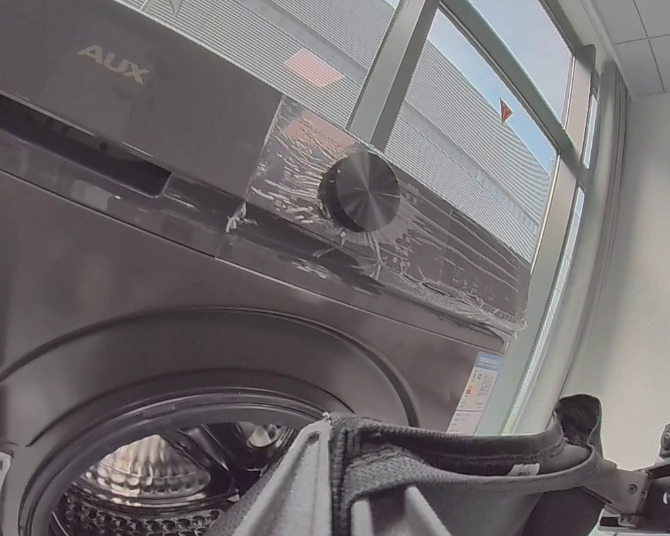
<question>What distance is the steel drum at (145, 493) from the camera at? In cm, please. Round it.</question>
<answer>It's about 50 cm away.</answer>
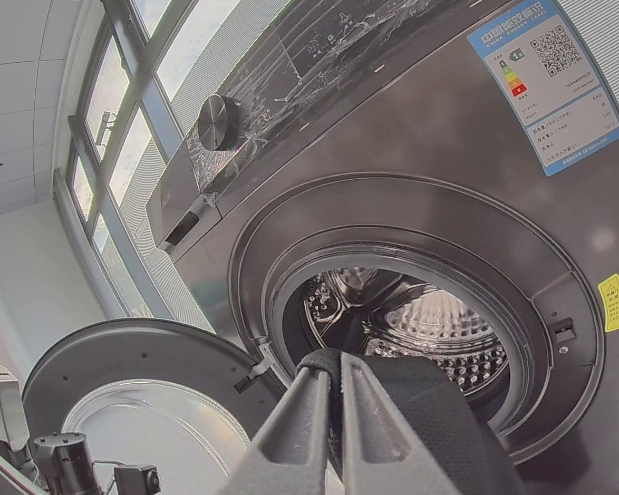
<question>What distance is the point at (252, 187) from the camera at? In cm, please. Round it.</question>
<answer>It's about 28 cm away.</answer>
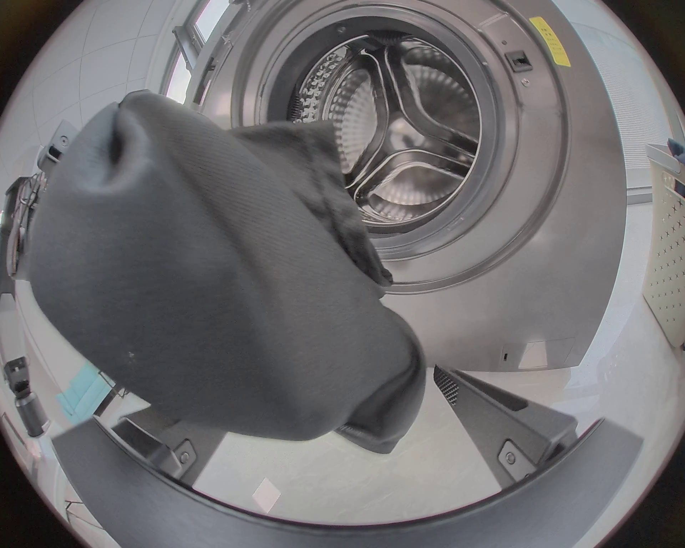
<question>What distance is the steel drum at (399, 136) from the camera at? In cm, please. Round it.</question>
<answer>It's about 37 cm away.</answer>
